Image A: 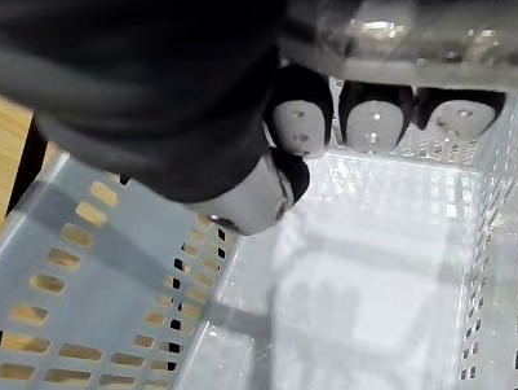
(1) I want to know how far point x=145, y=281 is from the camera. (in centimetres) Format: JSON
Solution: {"answer_cm": 29}
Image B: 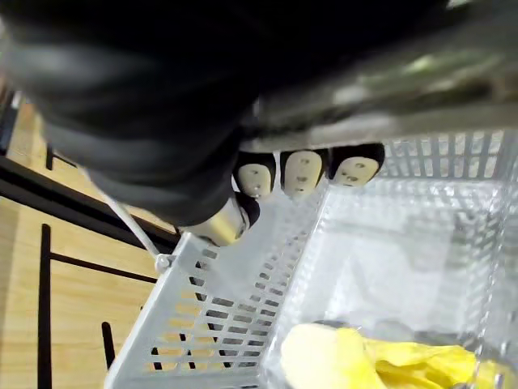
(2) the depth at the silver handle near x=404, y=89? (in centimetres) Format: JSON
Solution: {"answer_cm": 5}
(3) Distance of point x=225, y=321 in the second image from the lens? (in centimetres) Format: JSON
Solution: {"answer_cm": 24}
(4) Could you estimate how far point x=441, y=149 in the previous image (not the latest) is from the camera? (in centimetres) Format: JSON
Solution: {"answer_cm": 35}
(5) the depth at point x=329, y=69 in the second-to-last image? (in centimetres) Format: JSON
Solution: {"answer_cm": 6}
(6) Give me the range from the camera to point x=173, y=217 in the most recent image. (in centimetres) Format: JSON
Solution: {"answer_cm": 8}
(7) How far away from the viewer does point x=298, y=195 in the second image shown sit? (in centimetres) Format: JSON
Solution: {"answer_cm": 11}
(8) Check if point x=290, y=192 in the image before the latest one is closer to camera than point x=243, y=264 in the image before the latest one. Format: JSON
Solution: {"answer": true}
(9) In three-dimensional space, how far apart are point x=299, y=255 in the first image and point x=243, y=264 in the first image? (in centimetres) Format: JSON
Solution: {"answer_cm": 5}
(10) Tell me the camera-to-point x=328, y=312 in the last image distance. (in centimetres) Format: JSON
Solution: {"answer_cm": 29}
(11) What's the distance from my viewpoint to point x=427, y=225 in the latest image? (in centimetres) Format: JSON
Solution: {"answer_cm": 28}
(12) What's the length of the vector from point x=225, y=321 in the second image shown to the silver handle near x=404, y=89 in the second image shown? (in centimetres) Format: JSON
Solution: {"answer_cm": 24}
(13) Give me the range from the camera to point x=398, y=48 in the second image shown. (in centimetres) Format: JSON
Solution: {"answer_cm": 5}
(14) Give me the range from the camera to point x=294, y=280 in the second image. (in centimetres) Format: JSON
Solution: {"answer_cm": 33}
